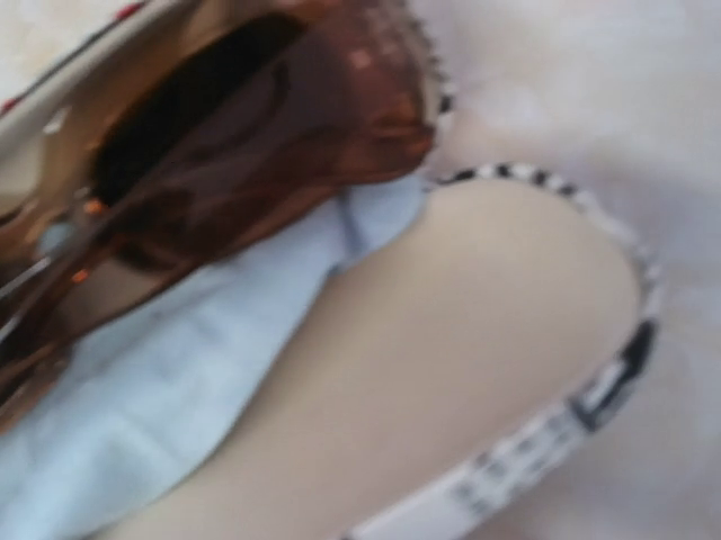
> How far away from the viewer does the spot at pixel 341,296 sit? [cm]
10.2 centimeters
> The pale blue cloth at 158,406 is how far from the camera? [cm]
9.9 centimeters
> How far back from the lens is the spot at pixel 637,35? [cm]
11.7 centimeters
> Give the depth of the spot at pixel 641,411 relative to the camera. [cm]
10.7 centimeters
